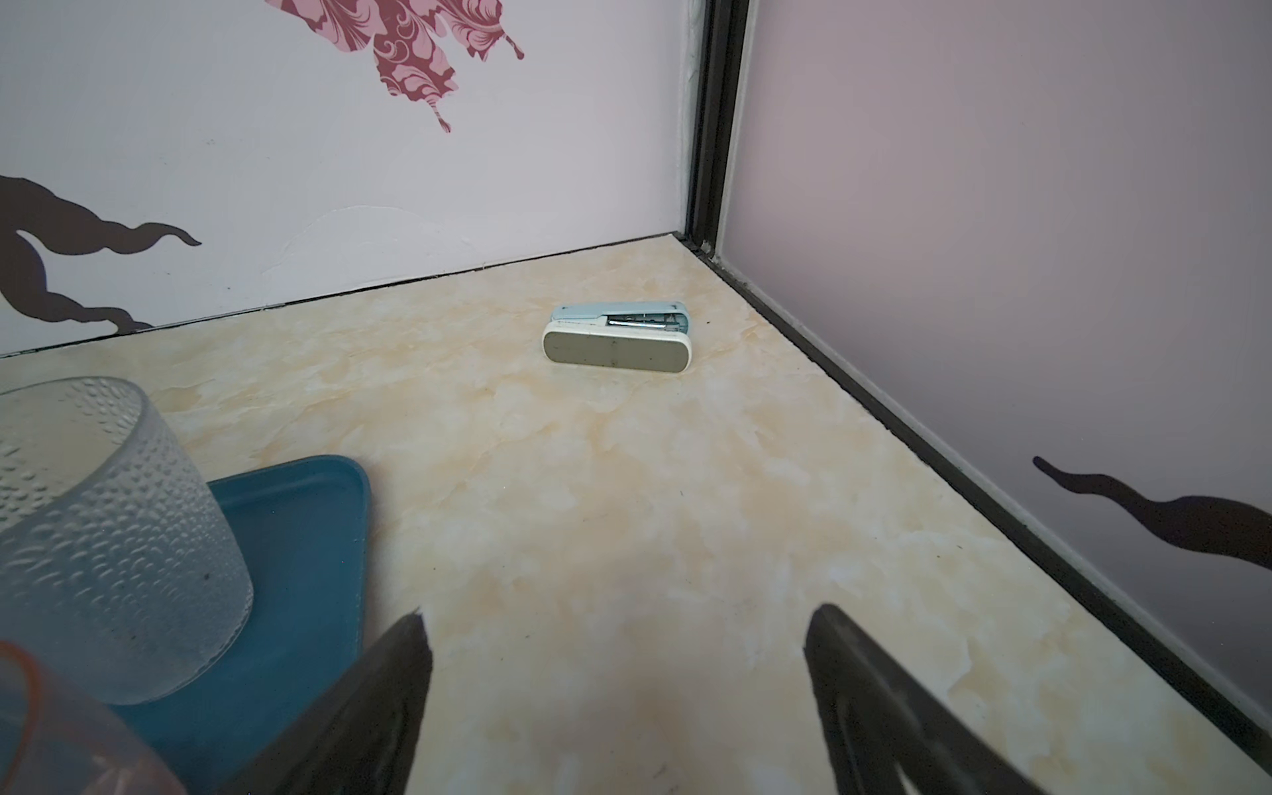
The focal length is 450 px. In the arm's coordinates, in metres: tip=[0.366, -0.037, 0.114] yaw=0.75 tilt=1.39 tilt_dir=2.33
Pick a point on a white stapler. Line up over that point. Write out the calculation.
White stapler: pixel (615, 340)
Spot straight below the gripper: (631, 787)
Error right in the image ≈ -0.008 m
Error up in the image ≈ 0.223 m
Image right, in the arm's axes = (cos(yaw), sin(yaw)) = (cos(0.75), sin(0.75)) = (0.732, 0.682)
Image up, in the arm's axes = (-sin(yaw), cos(yaw)) = (-0.682, 0.732)
Move = error right × image right + error up × image up = -0.008 × (0.732, 0.682) + 0.223 × (-0.682, 0.732) = (-0.158, 0.158) m
Goal = tip + move = (0.366, -0.037) + (-0.158, 0.158) = (0.208, 0.121) m
Length of the move = √((-0.158)² + 0.158²) = 0.223 m
Lined up to begin with (within 0.02 m)? 0.223 ≥ 0.02, so no
